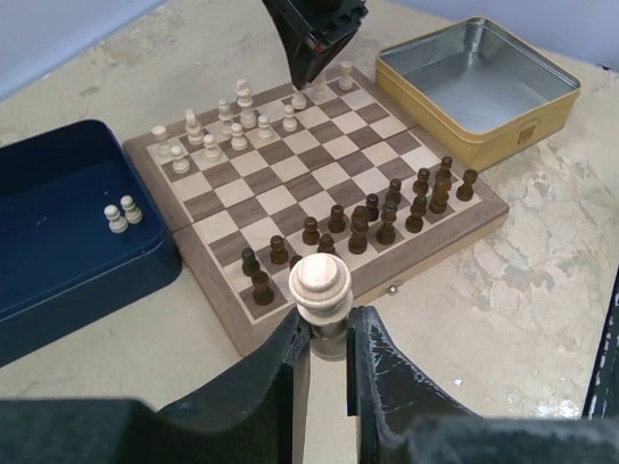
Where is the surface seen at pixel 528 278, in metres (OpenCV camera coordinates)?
(0.206, 0.043, 0.440)

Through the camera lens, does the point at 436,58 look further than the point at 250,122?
Yes

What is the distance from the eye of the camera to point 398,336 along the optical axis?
410 millimetres

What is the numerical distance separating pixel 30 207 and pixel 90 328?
163 mm

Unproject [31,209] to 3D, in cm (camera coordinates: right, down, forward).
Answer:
(-27.2, -2.2, 51.1)

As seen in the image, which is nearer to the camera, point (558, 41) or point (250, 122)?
point (250, 122)

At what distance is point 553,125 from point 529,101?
0.193 feet

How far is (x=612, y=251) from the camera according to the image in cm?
45.5

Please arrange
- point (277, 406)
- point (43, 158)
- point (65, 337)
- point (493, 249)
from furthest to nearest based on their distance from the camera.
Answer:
point (43, 158), point (493, 249), point (65, 337), point (277, 406)

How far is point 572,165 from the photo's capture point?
0.53 m

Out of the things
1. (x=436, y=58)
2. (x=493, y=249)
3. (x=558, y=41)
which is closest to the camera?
(x=493, y=249)

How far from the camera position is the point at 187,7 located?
75.5 centimetres

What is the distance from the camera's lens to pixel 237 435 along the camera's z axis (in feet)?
0.18

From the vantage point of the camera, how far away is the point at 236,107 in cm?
56.5

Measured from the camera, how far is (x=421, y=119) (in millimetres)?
537

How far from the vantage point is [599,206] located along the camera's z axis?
19.35 inches

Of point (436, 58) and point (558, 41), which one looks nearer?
point (436, 58)

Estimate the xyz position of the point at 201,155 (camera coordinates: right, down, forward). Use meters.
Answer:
(-0.109, -0.079, 0.519)

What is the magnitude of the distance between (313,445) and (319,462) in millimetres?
13

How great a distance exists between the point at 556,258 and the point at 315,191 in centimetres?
24.5

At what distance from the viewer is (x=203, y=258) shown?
437 millimetres

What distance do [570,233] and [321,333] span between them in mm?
427

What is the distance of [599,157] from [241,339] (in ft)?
1.48
